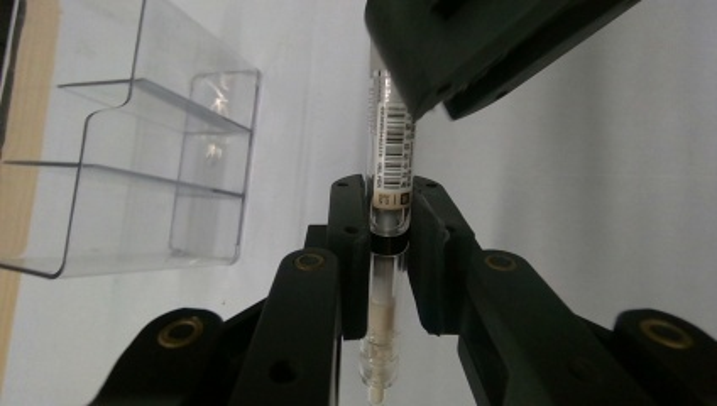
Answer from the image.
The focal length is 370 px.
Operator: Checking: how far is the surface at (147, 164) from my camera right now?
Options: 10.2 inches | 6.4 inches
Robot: 6.4 inches
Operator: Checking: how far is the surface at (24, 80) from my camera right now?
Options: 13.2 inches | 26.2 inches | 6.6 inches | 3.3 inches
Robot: 6.6 inches
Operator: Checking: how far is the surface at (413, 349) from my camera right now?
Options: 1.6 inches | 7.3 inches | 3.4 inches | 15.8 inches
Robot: 7.3 inches
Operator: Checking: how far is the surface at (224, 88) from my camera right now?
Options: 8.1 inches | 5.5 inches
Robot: 8.1 inches
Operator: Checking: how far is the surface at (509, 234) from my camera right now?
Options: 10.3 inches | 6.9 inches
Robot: 6.9 inches
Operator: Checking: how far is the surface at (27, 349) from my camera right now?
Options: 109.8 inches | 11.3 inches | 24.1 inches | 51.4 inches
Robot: 11.3 inches
